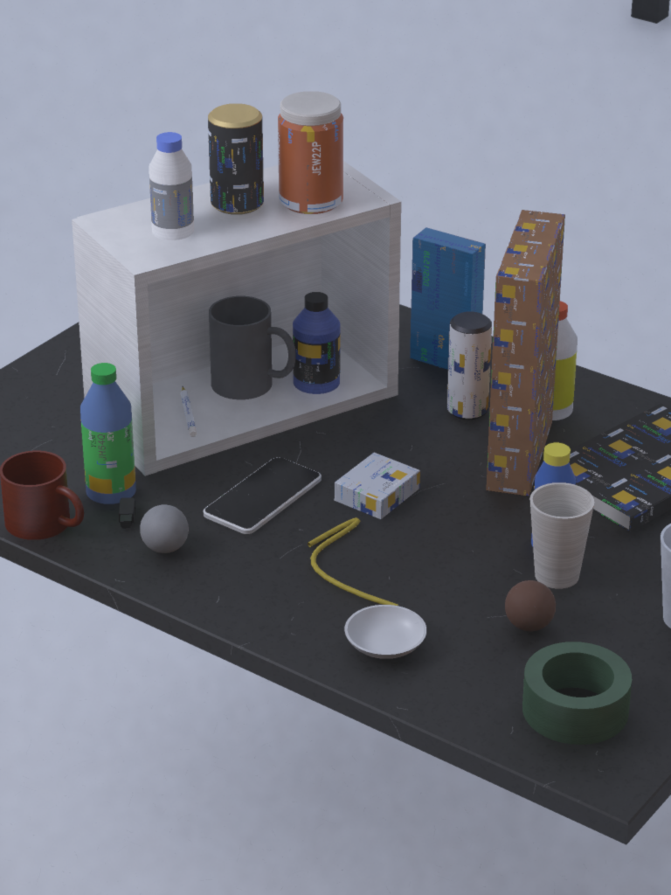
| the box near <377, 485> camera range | 268 centimetres. |
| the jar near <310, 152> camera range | 268 centimetres. |
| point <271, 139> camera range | 525 centimetres. |
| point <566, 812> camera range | 226 centimetres. |
